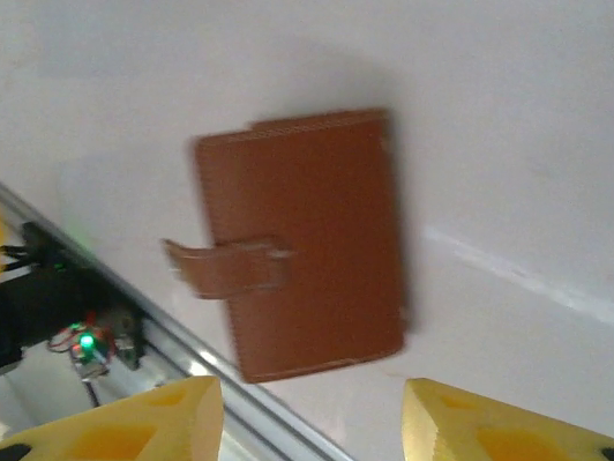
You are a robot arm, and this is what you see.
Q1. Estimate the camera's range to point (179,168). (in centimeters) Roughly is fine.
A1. 28 centimeters

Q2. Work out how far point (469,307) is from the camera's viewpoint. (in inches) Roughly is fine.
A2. 7 inches

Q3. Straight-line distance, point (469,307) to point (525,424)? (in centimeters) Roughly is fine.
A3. 12 centimeters

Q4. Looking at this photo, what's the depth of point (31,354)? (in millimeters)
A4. 615 millimeters

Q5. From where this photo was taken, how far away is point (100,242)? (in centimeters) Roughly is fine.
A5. 38 centimeters

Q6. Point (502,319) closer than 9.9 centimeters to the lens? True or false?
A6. false

